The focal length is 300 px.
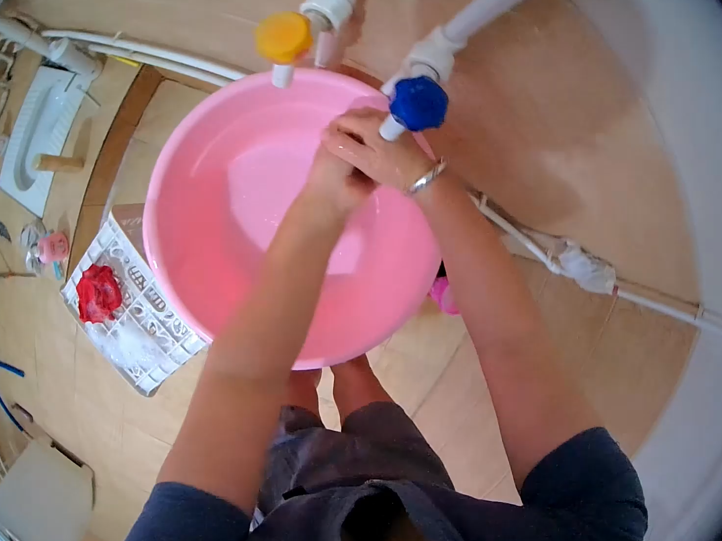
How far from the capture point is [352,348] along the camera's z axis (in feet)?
1.412

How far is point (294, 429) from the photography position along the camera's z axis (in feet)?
1.545

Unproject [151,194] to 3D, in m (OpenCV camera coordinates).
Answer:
(-0.267, -0.097, 0.308)

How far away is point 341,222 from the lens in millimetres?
282

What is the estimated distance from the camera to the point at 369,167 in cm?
26.3

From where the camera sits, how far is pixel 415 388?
4.105 ft

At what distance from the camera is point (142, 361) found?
48.2 cm

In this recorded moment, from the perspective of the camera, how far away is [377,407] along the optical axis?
0.565m

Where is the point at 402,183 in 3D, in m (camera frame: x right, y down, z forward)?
(0.039, -0.081, 0.270)

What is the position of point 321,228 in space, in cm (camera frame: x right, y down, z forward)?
(-3.5, -3.8, 26.7)

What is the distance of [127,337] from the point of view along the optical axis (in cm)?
46.5

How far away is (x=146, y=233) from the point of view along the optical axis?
1.012 feet
